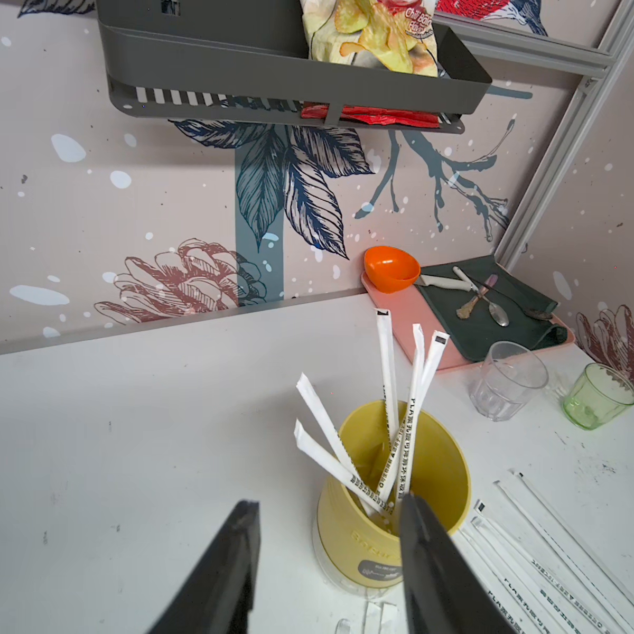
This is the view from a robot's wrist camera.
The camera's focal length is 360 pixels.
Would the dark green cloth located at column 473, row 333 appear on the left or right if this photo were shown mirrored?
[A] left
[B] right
A
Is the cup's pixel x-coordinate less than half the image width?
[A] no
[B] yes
A
